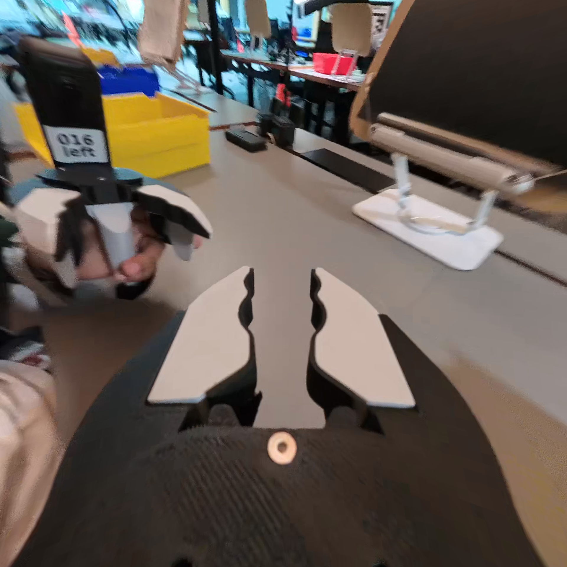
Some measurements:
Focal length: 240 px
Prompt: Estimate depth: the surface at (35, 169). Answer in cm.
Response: 49.2 centimeters

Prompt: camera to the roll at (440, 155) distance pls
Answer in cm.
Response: 29.6 centimeters

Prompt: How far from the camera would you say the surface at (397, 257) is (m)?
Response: 0.375 meters

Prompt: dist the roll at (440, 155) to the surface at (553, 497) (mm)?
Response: 343 millimeters

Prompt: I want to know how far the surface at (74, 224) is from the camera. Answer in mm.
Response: 161 millimeters

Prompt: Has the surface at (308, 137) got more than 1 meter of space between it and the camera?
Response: No

